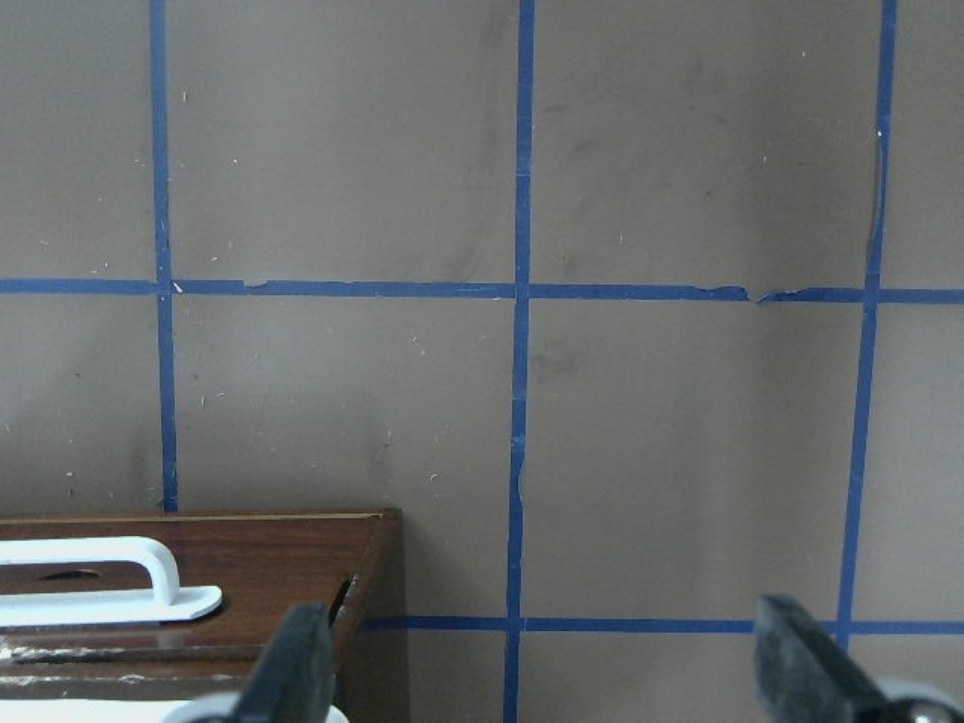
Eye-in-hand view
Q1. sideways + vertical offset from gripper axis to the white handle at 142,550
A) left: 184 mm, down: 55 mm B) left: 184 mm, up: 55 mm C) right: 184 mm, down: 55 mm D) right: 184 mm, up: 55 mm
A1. A)

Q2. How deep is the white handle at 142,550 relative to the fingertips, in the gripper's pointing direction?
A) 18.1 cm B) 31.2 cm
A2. A)

